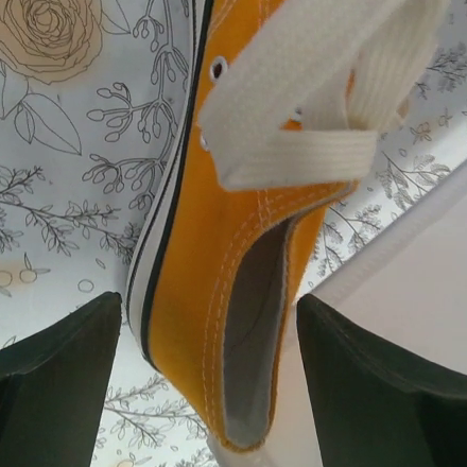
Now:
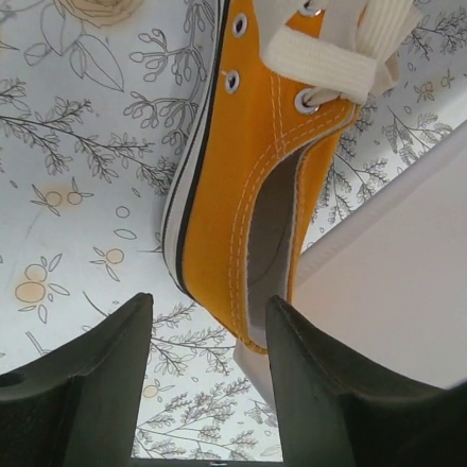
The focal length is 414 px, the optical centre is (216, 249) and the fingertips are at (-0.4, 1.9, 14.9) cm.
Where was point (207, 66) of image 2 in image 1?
[179, 120]
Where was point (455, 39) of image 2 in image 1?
[454, 76]
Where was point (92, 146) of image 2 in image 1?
[47, 218]
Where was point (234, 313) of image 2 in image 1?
[208, 408]
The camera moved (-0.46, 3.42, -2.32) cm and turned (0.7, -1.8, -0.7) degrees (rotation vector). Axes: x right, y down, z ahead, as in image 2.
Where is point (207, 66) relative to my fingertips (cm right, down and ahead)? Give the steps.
Match in image 1: (179, 120)
Lens distortion: small
Corrected for the turn = (179, 120) rotated by (-0.7, 1.8, 0.7) degrees = (194, 125)
Disparity in y = 125 - 66 = 59 px
Pixels from centre = 125 - 249 = -124 px
Depth = (focal length × move down - pixels from centre × move ahead) / disparity = (414 × 3.42 - (-124) × (-2.32)) / 59 = (1415.88 - 287.68) / 59 = 1128.2 / 59 = 19.1 cm
Right of the camera = (x - centre x) × depth / focal length = (207 - 216) × 19.1 / 414 = -0.4 cm
Down from the camera = (y - centre y) × depth / focal length = (66 - 249) × 19.1 / 414 = -8.4 cm
Offset = (right, down, depth) - fingertips = (-0.4, -8.4, 19.1) - (-0.4, 1.9, 14.9) = (0.0, -10.3, 4.2) cm
Between the fingers? no
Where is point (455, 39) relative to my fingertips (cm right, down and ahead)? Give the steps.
Match in image 1: (454, 76)
Lens distortion: small
Corrected for the turn = (454, 76) rotated by (-0.7, 1.8, 0.7) degrees = (472, 82)
Disparity in y = 82 - 39 = 43 px
Pixels from centre = 82 - 249 = -167 px
Depth = (focal length × move down - pixels from centre × move ahead) / disparity = (414 × 3.42 - (-167) × (-2.32)) / 43 = (1415.88 - 387.44) / 43 = 1028.44 / 43 = 23.9 cm
Right of the camera ≈ 14.0 cm
Down from the camera ≈ -12.2 cm
Offset = (right, down, depth) - fingertips = (14.0, -12.2, 23.9) - (-0.4, 1.9, 14.9) = (14.4, -14.1, 9.0) cm
Between the fingers? no
